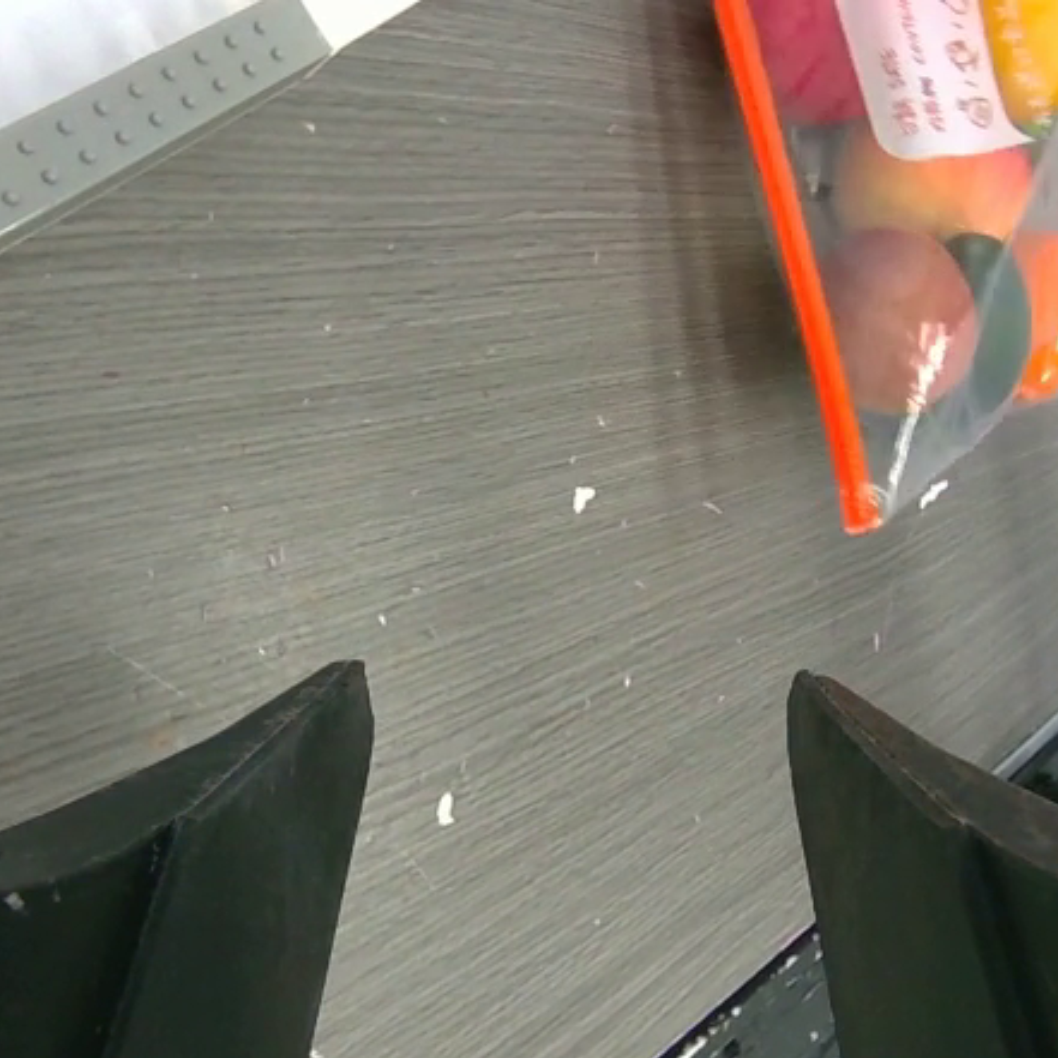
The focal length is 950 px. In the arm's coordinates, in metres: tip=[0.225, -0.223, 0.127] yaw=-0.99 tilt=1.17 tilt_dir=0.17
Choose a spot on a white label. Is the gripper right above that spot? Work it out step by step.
White label: pixel (917, 49)
Going straight down, the gripper lands at: (264, 687)
Error right in the picture ≈ 0.173 m
Error up in the picture ≈ 0.213 m
Picture right, in the arm's axes = (cos(yaw), sin(yaw)) = (cos(-0.99), sin(-0.99)) = (0.549, -0.836)
Picture up, in the arm's axes = (-sin(yaw), cos(yaw)) = (0.836, 0.549)
Move = error right × picture right + error up × picture up = 0.173 × (0.549, -0.836) + 0.213 × (0.836, 0.549) = (0.273, -0.028) m
New position = tip + move = (0.225, -0.223) + (0.273, -0.028) = (0.498, -0.251) m
Length of the move = √(0.273² + (-0.028)²) = 0.274 m
Lined up (within 0.02 m)? 0.274 ≥ 0.02, so no
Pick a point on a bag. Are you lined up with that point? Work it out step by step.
Bag: pixel (939, 142)
Going straight down, the gripper lands at: (264, 687)
Error right in the picture ≈ 0.189 m
Error up in the picture ≈ 0.187 m
Picture right, in the arm's axes = (cos(yaw), sin(yaw)) = (cos(-0.99), sin(-0.99)) = (0.549, -0.836)
Picture up, in the arm's axes = (-sin(yaw), cos(yaw)) = (0.836, 0.549)
Move = error right × picture right + error up × picture up = 0.189 × (0.549, -0.836) + 0.187 × (0.836, 0.549) = (0.260, -0.055) m
New position = tip + move = (0.225, -0.223) + (0.260, -0.055) = (0.485, -0.278) m
Length of the move = √(0.260² + (-0.055)²) = 0.266 m
Lined up (within 0.02 m)? 0.266 ≥ 0.02, so no
